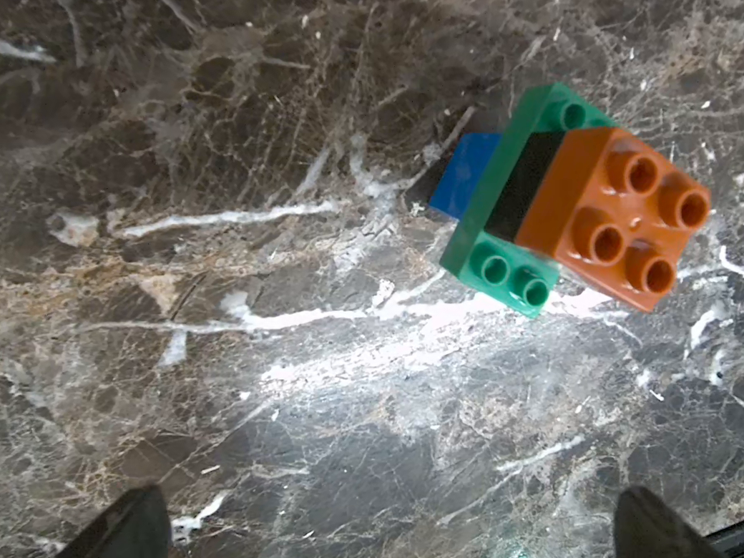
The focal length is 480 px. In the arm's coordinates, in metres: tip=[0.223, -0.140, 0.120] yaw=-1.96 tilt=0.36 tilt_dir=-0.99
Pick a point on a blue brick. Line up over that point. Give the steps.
Blue brick: pixel (474, 150)
Spot straight below the gripper: (330, 322)
Error right in the image ≈ 0.056 m
Error up in the image ≈ 0.067 m
Image right, in the arm's axes = (cos(yaw), sin(yaw)) = (cos(-1.96), sin(-1.96)) = (-0.379, -0.925)
Image up, in the arm's axes = (-sin(yaw), cos(yaw)) = (0.925, -0.379)
Move = error right * image right + error up * image up = 0.056 * (-0.379, -0.925) + 0.067 * (0.925, -0.379) = (0.041, -0.077) m
Target = tip + move = (0.223, -0.140) + (0.041, -0.077) = (0.264, -0.217) m
Distance to move = sqrt(0.041^2 + (-0.077)^2) = 0.087 m
Lined up before the move (within 0.02 m)? 0.087 >= 0.02, so no
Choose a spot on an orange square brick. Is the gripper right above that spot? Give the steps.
Orange square brick: pixel (617, 210)
Spot straight below the gripper: (330, 322)
Error right in the image ≈ 0.059 m
Error up in the image ≈ 0.053 m
Image right, in the arm's axes = (cos(yaw), sin(yaw)) = (cos(-1.96), sin(-1.96)) = (-0.379, -0.925)
Image up, in the arm's axes = (-sin(yaw), cos(yaw)) = (0.925, -0.379)
Move = error right * image right + error up * image up = 0.059 * (-0.379, -0.925) + 0.053 * (0.925, -0.379) = (0.027, -0.075) m
Target = tip + move = (0.223, -0.140) + (0.027, -0.075) = (0.250, -0.215) m
Distance to move = sqrt(0.027^2 + (-0.075)^2) = 0.080 m
Lined up (within 0.02 m)? 0.080 >= 0.02, so no
